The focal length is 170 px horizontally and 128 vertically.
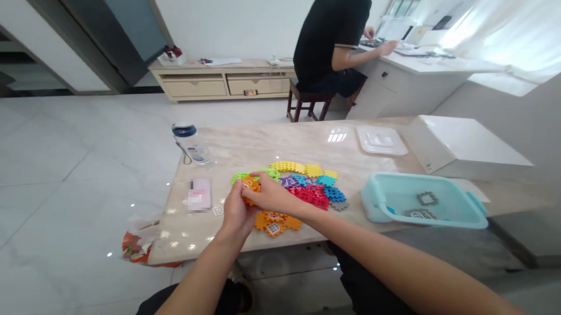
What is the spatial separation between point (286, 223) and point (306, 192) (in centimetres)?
13.6

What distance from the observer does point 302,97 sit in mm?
1193

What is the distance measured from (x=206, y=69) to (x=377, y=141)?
5.294 feet

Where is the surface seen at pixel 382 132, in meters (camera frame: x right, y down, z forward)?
(0.507, -0.166, 0.854)

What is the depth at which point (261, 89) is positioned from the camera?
185.3cm

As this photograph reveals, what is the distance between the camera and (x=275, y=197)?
1.003 ft

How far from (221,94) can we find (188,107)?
43.6 centimetres

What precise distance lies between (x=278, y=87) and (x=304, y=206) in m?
1.96

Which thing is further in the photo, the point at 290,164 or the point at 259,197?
the point at 290,164

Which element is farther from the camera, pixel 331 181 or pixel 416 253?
pixel 331 181

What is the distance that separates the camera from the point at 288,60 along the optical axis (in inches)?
65.31

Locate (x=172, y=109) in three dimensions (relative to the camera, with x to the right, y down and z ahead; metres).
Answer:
(-1.184, -0.689, 1.789)

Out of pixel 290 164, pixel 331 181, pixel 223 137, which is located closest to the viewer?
pixel 331 181

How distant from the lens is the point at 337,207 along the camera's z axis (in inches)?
20.29

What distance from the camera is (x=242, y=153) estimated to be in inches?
26.99

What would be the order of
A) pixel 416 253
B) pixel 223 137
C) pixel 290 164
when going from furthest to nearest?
pixel 223 137, pixel 290 164, pixel 416 253

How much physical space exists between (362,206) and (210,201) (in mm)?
487

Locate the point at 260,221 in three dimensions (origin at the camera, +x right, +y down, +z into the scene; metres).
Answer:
(-0.058, 0.245, 0.464)

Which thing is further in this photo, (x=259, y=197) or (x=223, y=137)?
(x=223, y=137)

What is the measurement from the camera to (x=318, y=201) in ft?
1.69

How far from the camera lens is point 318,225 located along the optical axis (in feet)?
0.89

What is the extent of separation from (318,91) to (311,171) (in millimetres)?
837

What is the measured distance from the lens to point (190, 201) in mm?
510
